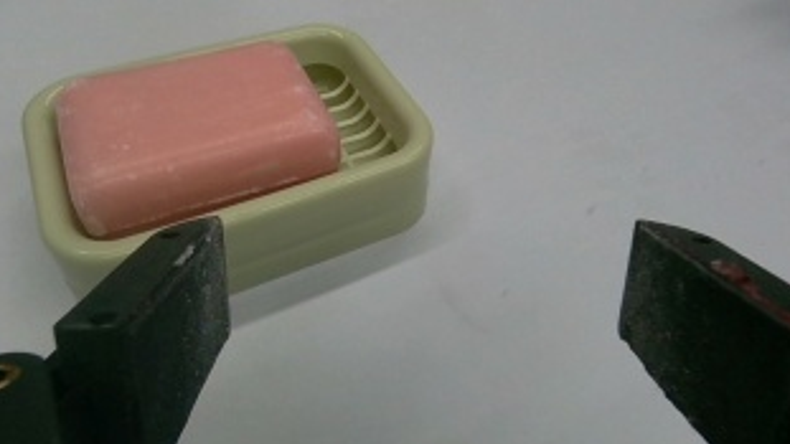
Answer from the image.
* **the pink soap bar camera distance:** 0.158 meters
* **the pink soap bar end-to-end length:** 0.073 meters
